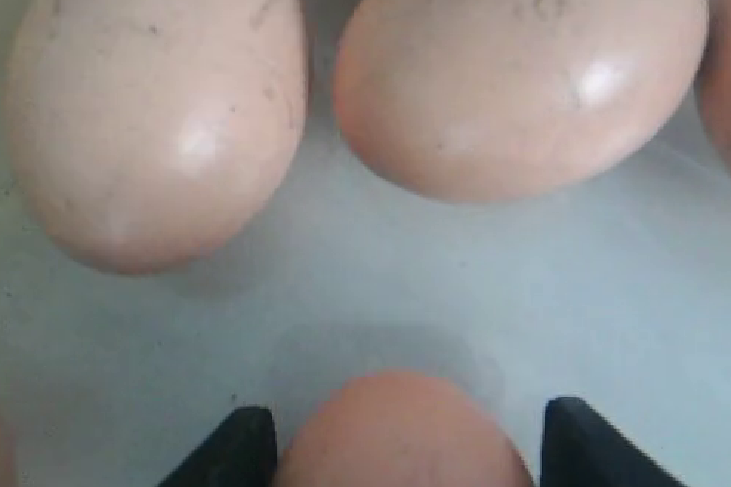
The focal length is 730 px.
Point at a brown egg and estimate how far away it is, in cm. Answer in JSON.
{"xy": [514, 59], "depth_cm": 9.5}
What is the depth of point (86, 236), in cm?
9.9
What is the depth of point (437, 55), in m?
0.096
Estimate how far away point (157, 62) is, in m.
0.096
